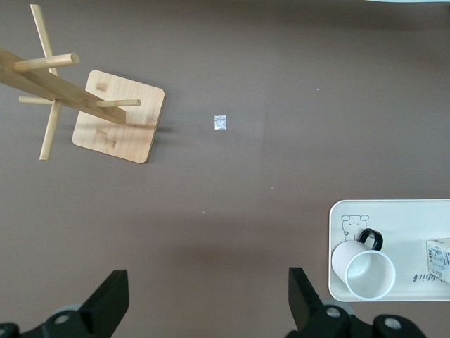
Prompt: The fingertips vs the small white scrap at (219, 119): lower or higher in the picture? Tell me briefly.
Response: In the picture, the fingertips appear lower than the small white scrap at (219, 119).

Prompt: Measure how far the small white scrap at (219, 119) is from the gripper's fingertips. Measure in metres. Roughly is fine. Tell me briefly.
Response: Right now, the small white scrap at (219, 119) is 0.44m from the gripper tips.

